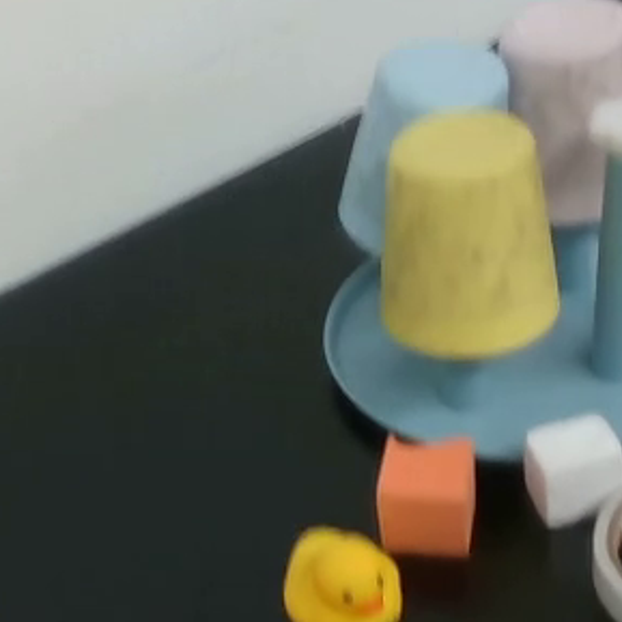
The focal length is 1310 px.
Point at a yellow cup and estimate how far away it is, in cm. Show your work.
Pixel: (468, 267)
Endpoints: (470, 112), (470, 358)
Apparent size = 358 - 112 = 246 px
Real size ≈ 10.3 cm
Distance from the camera = focal length × real size / apparent size = 1310 × 10.3 / 246 = 54.8 cm
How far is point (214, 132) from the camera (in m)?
0.824
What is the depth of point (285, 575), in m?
0.565
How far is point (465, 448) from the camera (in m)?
0.559
